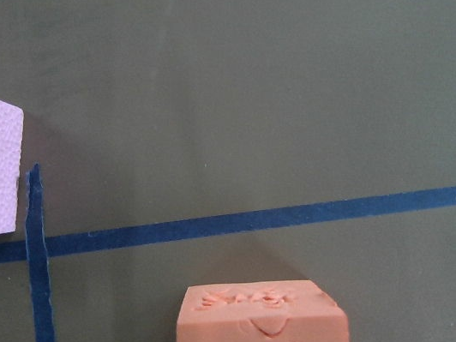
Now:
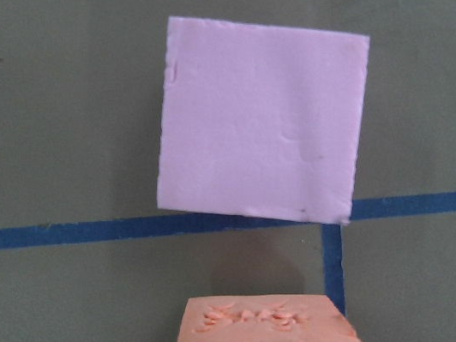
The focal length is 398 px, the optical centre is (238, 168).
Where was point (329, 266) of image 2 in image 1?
[36, 304]
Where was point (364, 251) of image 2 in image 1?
[71, 288]
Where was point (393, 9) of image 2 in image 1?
[88, 57]
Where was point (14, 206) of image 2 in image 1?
out of view
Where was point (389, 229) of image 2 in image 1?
[95, 264]
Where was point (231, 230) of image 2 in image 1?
out of view
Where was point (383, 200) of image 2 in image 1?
[88, 235]
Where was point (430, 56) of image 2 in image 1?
[126, 97]
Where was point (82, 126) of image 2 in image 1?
out of view
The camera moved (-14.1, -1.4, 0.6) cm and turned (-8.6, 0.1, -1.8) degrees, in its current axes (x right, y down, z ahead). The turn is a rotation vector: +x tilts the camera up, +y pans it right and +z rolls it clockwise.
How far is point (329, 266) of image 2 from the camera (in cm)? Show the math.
In image 1: (36, 304)
Lens distortion: small
Corrected for the turn = (36, 304) rotated by (8.6, -0.1, 1.8) degrees = (40, 234)
Parallax in x = 40 - 329 = -289 px
Pixels from centre = 40 - 238 = -198 px
Depth = (focal length * move right - pixels from centre * move ahead) / parallax = (398 * (-14.1) - (-198) * 0.6) / (-289) = (-5611.8 - (-118.8)) / (-289) = -5493 / (-289) = 19.0 cm
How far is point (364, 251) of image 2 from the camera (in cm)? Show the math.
In image 1: (71, 288)
Lens distortion: small
Corrected for the turn = (71, 288) rotated by (8.6, -0.1, 1.8) degrees = (73, 220)
Parallax in x = 73 - 364 = -291 px
Pixels from centre = 73 - 238 = -165 px
Depth = (focal length * move right - pixels from centre * move ahead) / parallax = (398 * (-14.1) - (-165) * 0.6) / (-291) = (-5611.8 - (-99)) / (-291) = -5512.8 / (-291) = 18.9 cm
